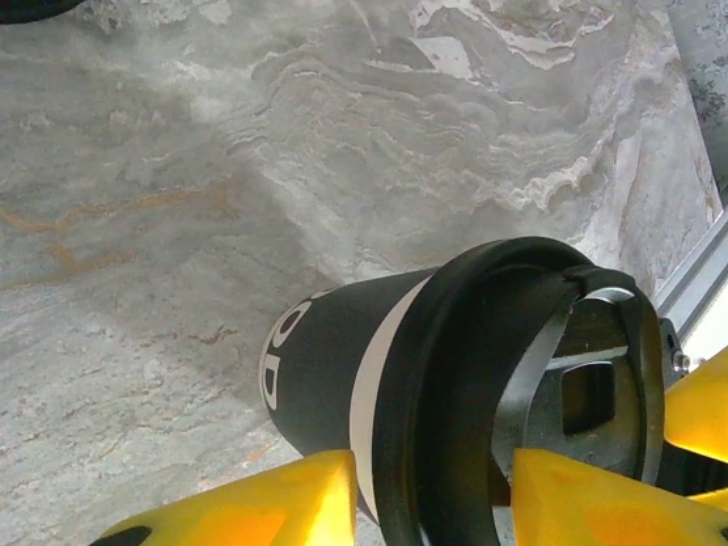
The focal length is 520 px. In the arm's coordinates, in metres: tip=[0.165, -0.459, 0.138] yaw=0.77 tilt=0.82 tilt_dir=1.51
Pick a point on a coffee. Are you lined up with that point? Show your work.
Coffee: at (321, 364)
Where the gripper would land if it went straight down: (416, 473)
Error right in the picture ≈ 0.004 m
Error up in the picture ≈ 0.017 m
Picture right, in the arm's axes = (cos(yaw), sin(yaw)) = (cos(0.77), sin(0.77)) = (0.718, 0.696)
Picture up, in the arm's axes = (-sin(yaw), cos(yaw)) = (-0.696, 0.718)
Move = error right × picture right + error up × picture up = 0.004 × (0.718, 0.696) + 0.017 × (-0.696, 0.718) = (-0.009, 0.015) m
Target = tip + move = (0.165, -0.459) + (-0.009, 0.015) = (0.156, -0.444) m
Distance to move = √((-0.009)² + 0.015²) = 0.017 m
Lined up (within 0.02 m)? 0.017 < 0.02, so yes
